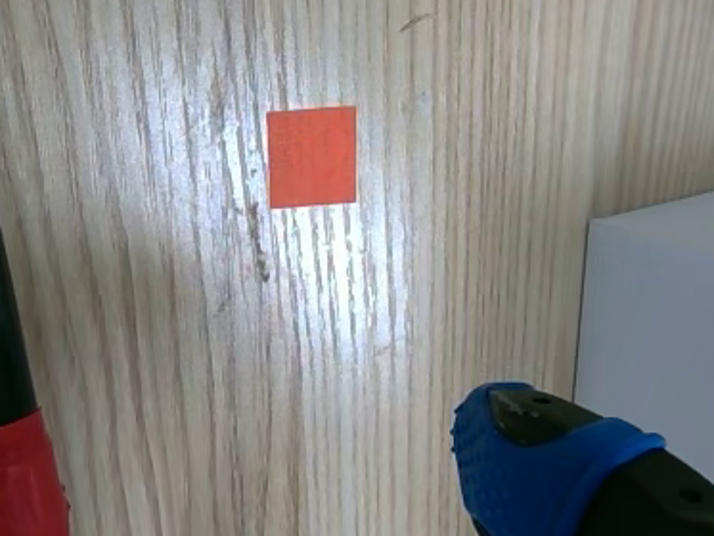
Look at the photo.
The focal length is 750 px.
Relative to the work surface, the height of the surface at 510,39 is 0 inches.
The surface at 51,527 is 1 inch above the work surface.
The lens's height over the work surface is 5 inches.
